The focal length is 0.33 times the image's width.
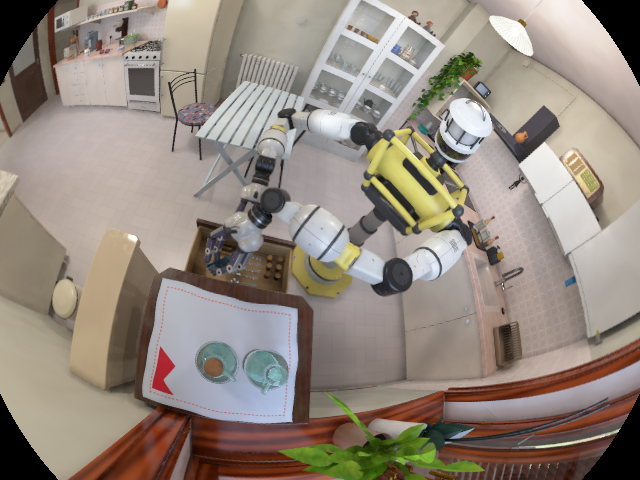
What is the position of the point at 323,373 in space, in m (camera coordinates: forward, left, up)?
(1.428, -0.027, -1.028)

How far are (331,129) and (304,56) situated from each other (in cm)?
191.7

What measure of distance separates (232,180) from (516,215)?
2.793 m

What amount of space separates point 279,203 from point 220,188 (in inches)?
58.03

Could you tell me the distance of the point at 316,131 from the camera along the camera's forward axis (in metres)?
1.081

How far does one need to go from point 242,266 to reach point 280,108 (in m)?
1.487

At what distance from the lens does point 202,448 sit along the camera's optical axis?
1.245 ft

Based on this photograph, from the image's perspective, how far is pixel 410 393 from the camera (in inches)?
40.39

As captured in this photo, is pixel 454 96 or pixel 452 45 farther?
pixel 454 96

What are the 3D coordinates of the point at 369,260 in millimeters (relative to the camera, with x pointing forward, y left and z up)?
(660, -156, -65)

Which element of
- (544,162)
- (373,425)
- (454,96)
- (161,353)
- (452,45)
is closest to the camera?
(161,353)

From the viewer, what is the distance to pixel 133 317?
59.4 cm

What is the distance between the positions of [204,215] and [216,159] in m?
0.577

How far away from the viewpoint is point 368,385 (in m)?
1.489

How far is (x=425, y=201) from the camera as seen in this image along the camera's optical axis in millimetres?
869

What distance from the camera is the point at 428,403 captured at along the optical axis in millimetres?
759

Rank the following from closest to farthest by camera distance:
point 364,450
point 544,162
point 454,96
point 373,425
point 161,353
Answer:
1. point 364,450
2. point 161,353
3. point 373,425
4. point 544,162
5. point 454,96

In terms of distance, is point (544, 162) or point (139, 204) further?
point (139, 204)

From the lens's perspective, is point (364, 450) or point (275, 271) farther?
point (275, 271)

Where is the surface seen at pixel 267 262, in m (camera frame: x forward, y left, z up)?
(0.954, 0.240, -0.103)

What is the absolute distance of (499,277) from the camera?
4.929 ft

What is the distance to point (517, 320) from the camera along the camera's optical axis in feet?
3.938

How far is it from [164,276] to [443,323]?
182.6 centimetres
